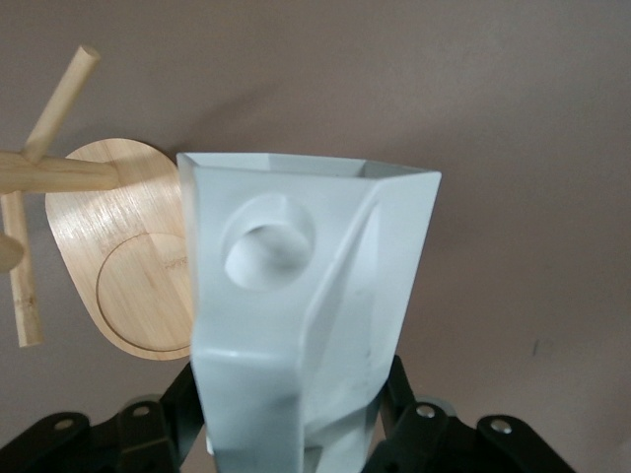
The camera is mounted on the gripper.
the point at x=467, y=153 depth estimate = 404mm
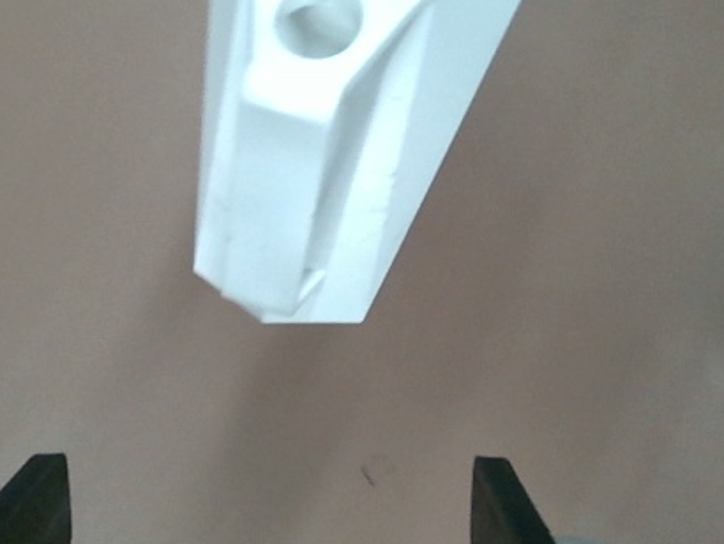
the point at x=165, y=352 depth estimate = 563mm
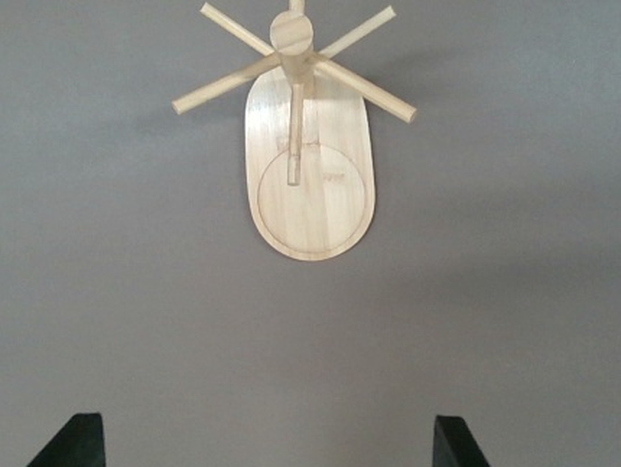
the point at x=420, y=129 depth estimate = 613mm
